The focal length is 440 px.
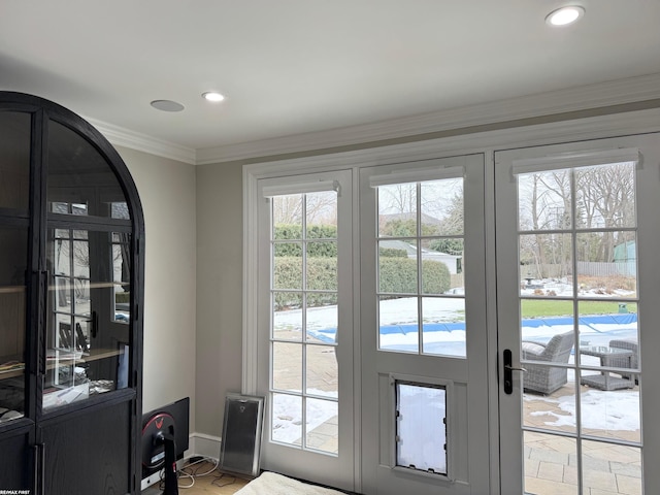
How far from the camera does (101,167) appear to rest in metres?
2.30

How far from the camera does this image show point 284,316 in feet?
10.5

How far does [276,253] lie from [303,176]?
0.59 metres

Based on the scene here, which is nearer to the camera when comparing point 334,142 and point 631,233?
point 631,233

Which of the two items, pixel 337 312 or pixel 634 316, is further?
pixel 337 312

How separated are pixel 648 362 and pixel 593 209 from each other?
2.62 ft

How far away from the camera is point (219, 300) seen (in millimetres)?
3436

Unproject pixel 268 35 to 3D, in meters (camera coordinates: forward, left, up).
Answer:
(1.73, 0.24, 0.83)

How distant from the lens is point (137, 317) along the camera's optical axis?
8.05ft

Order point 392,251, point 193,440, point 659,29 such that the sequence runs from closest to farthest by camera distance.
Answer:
point 659,29 < point 392,251 < point 193,440

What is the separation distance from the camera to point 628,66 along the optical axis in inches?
79.7

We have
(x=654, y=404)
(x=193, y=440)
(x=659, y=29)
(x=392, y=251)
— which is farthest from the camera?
(x=193, y=440)

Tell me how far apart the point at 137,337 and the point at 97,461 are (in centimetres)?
63

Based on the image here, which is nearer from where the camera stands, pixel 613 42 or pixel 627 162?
pixel 613 42

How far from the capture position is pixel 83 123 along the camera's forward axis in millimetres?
2166

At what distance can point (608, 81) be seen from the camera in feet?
7.20

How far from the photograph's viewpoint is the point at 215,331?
3445 mm

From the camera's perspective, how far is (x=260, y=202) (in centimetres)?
329

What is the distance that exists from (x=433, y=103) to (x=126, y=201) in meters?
1.79

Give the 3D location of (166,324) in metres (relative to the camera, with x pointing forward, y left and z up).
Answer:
(3.26, 1.20, -0.57)

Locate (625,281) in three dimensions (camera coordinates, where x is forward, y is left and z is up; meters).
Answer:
(2.25, -1.50, -0.17)

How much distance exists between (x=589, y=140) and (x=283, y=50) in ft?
5.36

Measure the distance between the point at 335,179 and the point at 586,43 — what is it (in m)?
1.60
